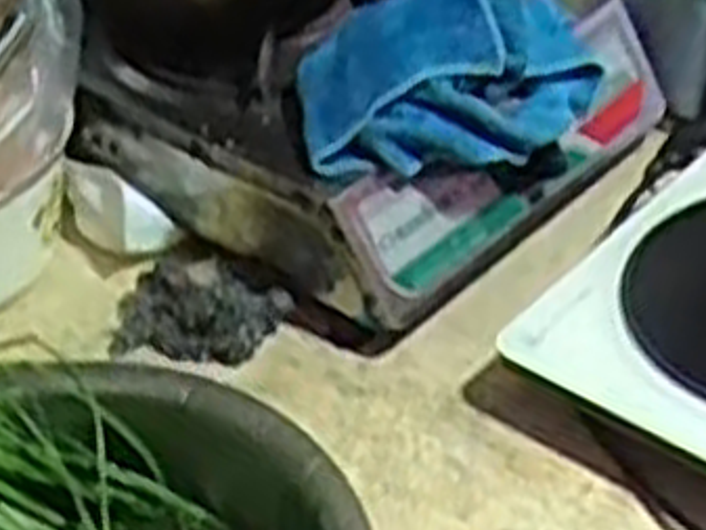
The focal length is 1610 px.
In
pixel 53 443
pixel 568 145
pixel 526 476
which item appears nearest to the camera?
pixel 53 443

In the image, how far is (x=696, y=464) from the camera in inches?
32.97

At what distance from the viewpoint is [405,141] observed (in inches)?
36.79

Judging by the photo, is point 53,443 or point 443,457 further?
point 443,457

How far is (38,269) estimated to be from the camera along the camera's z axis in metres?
1.020

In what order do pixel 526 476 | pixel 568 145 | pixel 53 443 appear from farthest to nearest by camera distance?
pixel 568 145
pixel 526 476
pixel 53 443

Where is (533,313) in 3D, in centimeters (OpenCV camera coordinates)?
(10.5, 2.8, 93.4)

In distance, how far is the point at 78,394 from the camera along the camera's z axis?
2.662ft

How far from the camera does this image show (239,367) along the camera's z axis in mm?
964

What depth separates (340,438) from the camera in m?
0.917

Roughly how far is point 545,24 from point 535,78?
53 mm

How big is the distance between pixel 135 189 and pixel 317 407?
0.197 m

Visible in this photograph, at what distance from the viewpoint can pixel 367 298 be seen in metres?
0.942

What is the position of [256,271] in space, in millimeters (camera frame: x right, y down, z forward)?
(-60, 4, 1004)

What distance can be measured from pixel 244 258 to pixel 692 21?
51.2cm

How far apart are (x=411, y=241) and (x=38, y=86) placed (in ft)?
0.778

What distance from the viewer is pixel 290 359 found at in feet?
3.152

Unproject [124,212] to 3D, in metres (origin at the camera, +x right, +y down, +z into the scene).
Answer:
(-0.145, -0.033, 1.027)

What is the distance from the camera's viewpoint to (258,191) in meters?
0.960

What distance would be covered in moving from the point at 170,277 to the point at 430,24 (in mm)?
220

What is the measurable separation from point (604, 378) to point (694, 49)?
1.837ft

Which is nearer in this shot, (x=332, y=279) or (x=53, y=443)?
(x=53, y=443)

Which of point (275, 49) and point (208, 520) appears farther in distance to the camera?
point (275, 49)
